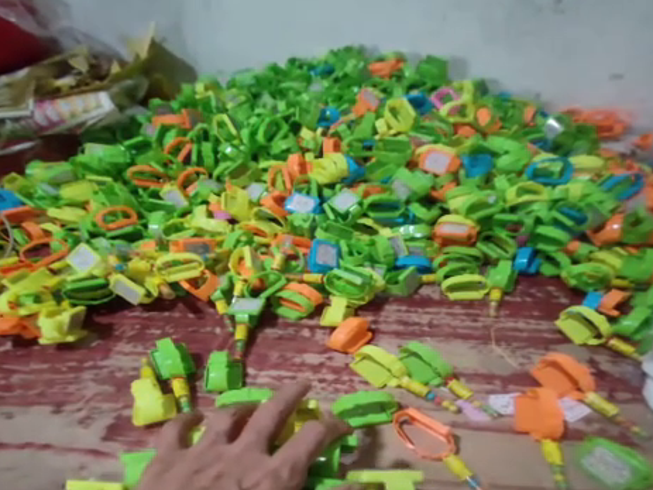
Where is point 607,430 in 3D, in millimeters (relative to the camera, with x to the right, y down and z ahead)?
(244, 207, 338)

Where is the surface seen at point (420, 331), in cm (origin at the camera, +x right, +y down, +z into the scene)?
(10.8, 13.0, 49.6)

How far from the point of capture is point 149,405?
33.9 cm

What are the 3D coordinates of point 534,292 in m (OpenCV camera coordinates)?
(0.268, 0.082, 0.577)

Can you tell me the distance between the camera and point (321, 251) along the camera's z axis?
0.576 meters

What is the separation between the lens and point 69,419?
0.366 metres

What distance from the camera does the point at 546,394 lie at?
33.4 centimetres

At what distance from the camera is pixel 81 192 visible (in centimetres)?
78.4

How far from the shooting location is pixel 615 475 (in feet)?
0.912

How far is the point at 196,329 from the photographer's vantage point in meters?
0.507

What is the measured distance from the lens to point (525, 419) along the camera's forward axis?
33.9cm

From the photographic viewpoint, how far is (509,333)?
1.601 ft
